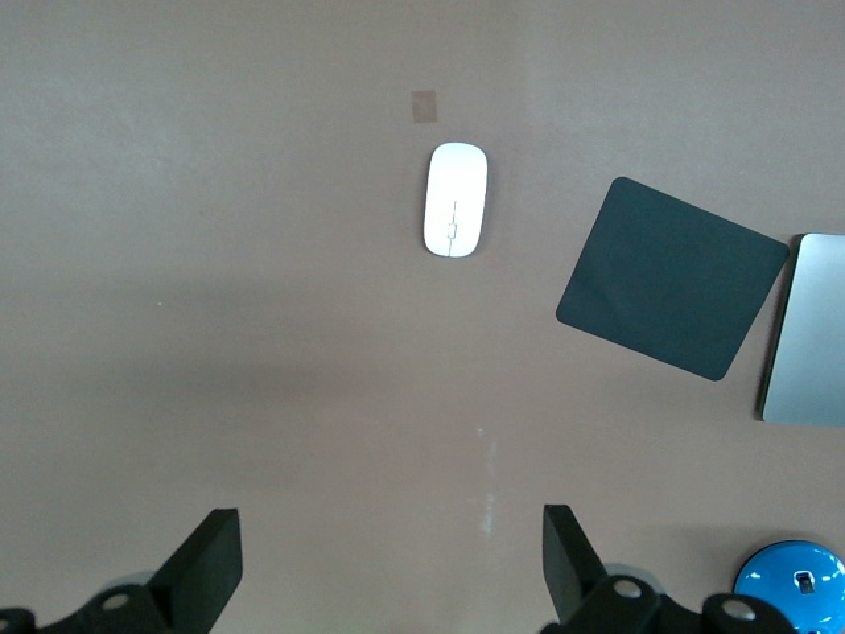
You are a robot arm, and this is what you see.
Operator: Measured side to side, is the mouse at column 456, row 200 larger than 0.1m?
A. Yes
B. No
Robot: B. No
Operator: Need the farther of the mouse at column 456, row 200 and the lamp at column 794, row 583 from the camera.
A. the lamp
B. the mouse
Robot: A. the lamp
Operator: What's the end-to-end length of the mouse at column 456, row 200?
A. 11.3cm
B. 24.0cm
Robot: A. 11.3cm
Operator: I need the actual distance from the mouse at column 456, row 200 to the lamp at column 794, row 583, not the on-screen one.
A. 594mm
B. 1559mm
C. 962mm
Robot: A. 594mm
